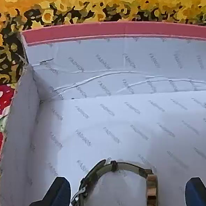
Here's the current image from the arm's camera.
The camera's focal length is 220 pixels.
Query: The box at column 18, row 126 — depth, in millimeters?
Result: Close to 175 millimeters.
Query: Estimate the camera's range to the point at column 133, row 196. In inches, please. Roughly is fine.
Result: It's 6 inches away.
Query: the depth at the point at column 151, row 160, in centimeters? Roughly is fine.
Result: About 18 centimeters.
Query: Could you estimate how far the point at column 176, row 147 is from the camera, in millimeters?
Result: About 194 millimeters from the camera.
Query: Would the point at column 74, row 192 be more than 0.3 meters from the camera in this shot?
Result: no
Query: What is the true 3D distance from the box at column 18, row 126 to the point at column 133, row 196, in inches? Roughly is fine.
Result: approx 4 inches
